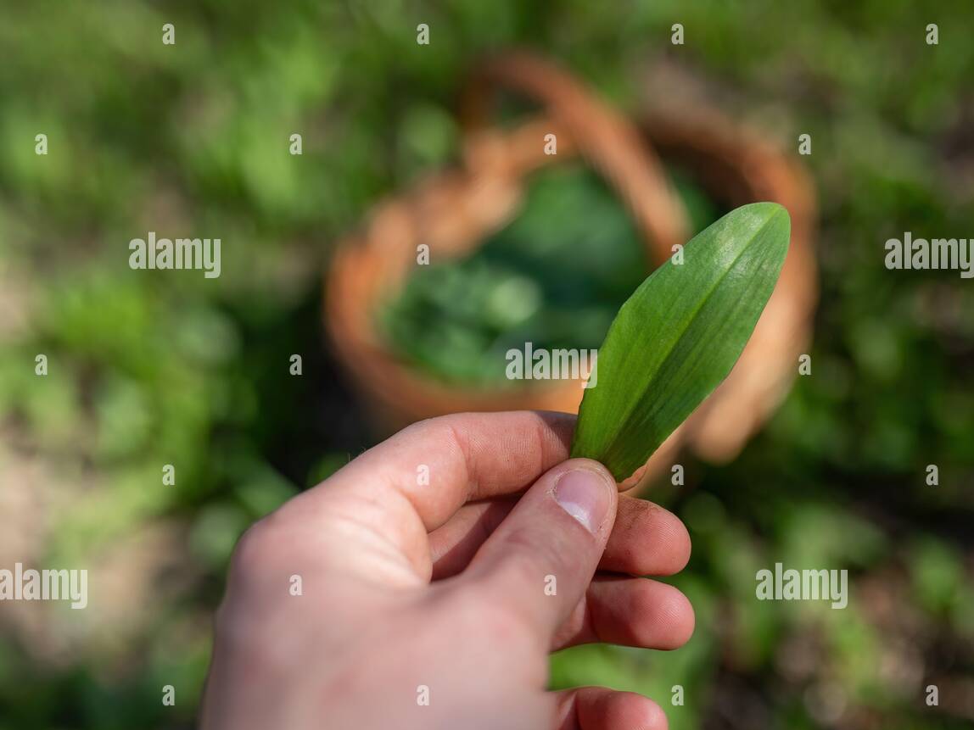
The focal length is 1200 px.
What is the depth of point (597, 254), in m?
0.974
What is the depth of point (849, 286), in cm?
95.4
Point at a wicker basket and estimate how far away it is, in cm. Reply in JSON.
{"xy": [649, 206], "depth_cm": 82.8}
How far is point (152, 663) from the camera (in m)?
0.813
